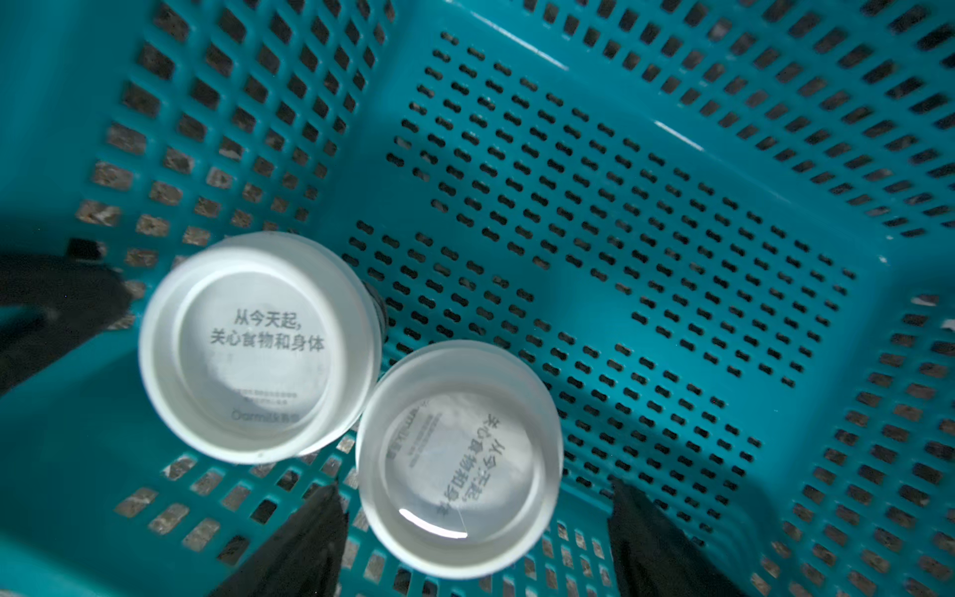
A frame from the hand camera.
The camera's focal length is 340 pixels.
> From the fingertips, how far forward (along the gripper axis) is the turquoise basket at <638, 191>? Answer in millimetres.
about 123mm
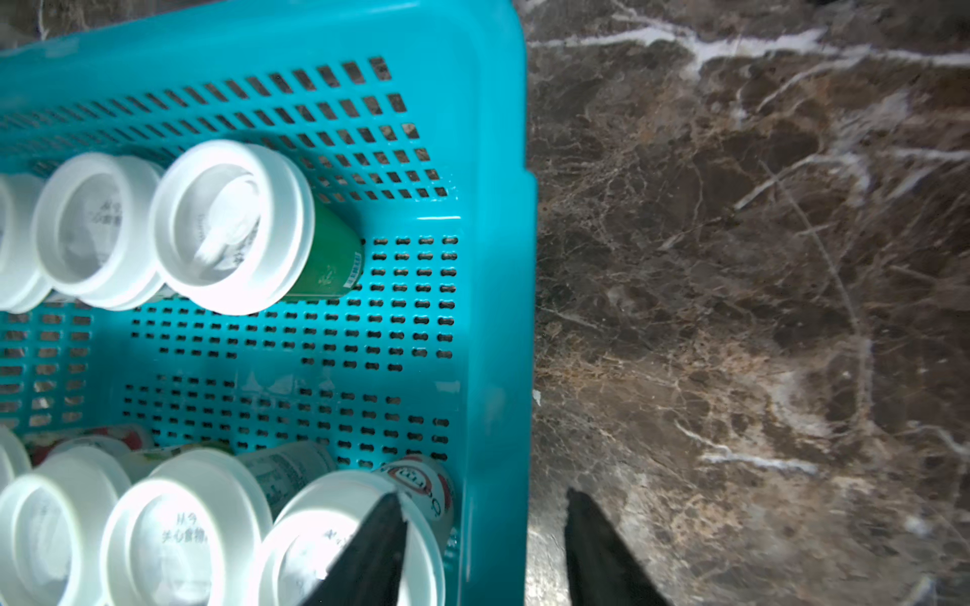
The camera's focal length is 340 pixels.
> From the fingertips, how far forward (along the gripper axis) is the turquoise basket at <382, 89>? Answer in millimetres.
about 88mm
